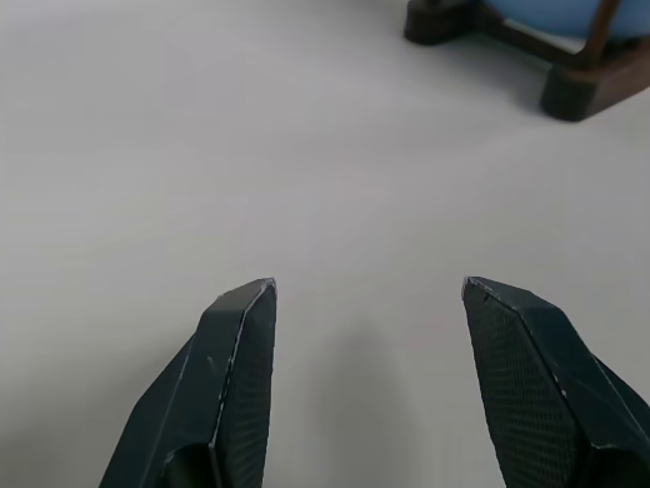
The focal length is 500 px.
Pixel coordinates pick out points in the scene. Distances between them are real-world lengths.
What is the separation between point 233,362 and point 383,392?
61 millimetres

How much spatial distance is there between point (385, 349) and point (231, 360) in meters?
0.068

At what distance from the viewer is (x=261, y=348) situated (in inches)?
3.33

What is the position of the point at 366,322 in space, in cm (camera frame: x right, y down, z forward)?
(1.1, 2.1, 13.5)

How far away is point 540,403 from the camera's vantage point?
68 mm

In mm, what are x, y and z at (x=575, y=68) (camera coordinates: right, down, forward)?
(114, -80, 225)

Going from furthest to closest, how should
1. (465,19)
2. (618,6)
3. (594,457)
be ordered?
(465,19) > (618,6) > (594,457)

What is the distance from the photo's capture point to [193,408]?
63mm

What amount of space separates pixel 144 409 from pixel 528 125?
0.697 ft

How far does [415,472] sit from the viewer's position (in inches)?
4.10

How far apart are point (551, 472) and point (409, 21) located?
0.873 ft

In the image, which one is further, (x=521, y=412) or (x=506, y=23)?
(x=506, y=23)

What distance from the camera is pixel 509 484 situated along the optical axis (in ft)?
0.260

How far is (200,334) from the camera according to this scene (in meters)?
0.074

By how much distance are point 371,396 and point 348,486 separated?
2.4cm

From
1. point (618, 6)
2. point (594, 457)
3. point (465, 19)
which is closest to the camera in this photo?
point (594, 457)

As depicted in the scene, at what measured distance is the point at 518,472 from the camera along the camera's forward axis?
75 mm

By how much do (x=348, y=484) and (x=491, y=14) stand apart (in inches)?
10.31

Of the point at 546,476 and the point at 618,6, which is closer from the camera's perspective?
the point at 546,476

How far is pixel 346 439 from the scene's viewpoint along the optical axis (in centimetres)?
11.1

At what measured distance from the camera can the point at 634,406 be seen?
63 millimetres

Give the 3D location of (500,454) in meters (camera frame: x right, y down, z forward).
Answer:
(0.030, 0.036, 0.083)

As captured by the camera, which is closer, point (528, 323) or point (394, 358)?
point (528, 323)
